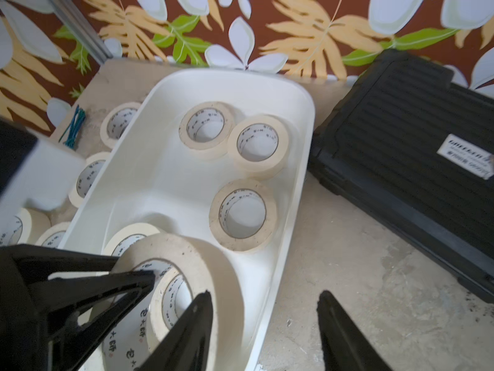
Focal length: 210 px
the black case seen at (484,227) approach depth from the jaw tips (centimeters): 15.0
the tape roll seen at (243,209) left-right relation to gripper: left
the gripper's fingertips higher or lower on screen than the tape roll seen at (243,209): lower
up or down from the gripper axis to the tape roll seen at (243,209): down
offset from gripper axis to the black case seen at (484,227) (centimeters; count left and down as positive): (-27.6, 7.2)
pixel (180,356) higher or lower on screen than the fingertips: lower
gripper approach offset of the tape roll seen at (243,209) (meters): 0.265
